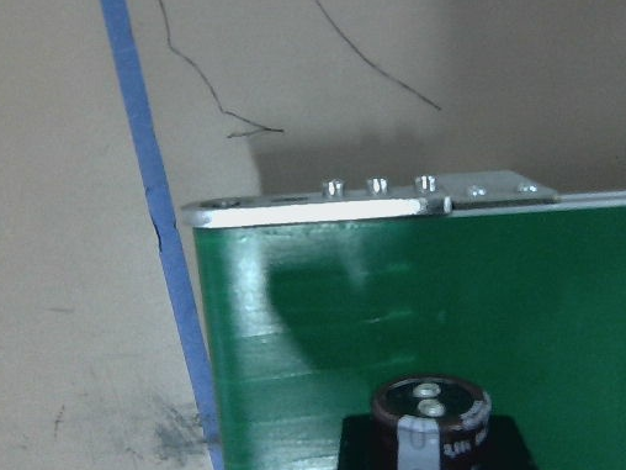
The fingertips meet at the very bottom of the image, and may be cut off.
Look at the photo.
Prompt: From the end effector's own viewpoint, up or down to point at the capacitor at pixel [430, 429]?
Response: up

